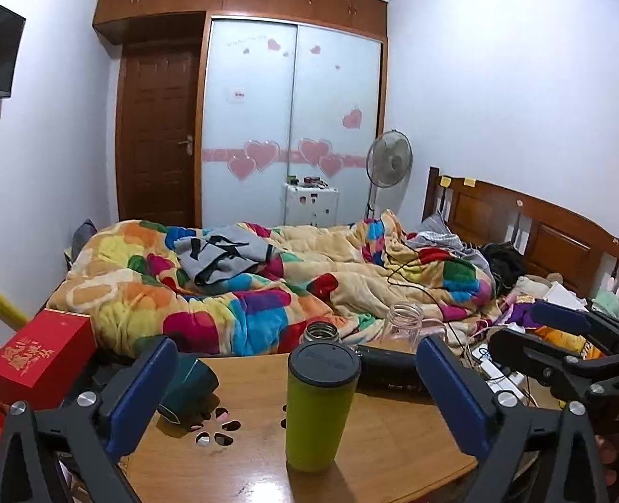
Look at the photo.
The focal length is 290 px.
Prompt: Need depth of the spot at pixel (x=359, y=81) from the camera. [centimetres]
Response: approximately 216.4 cm

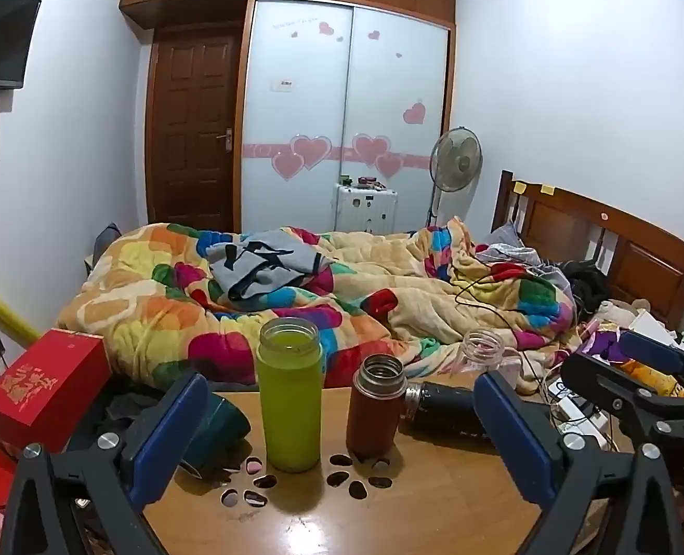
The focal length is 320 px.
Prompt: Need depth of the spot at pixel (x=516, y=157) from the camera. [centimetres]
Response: approximately 154.5 cm

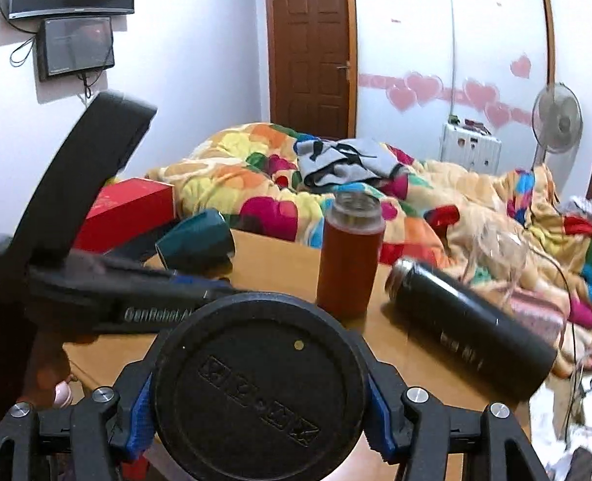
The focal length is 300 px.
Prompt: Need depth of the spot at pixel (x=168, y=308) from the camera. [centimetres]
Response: approximately 11.2 cm

